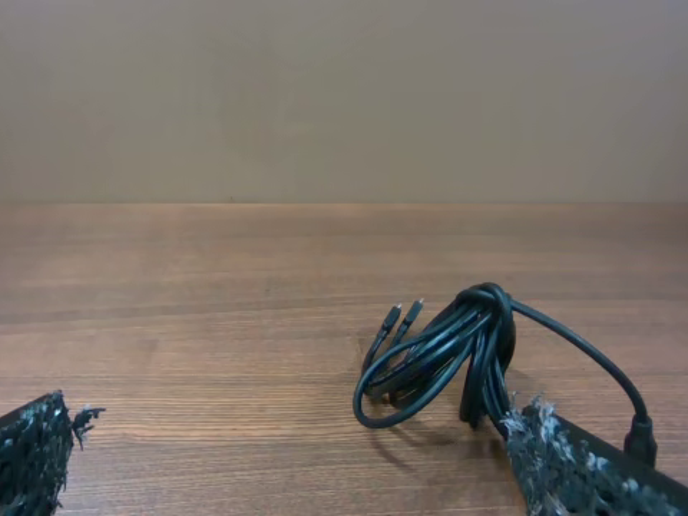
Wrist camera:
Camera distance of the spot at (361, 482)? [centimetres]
27.3
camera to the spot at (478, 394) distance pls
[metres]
0.288
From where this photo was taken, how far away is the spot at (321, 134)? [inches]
23.1
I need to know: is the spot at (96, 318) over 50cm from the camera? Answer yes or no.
no
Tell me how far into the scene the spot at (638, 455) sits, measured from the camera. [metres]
0.293
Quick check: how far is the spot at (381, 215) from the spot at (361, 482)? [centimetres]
37.9
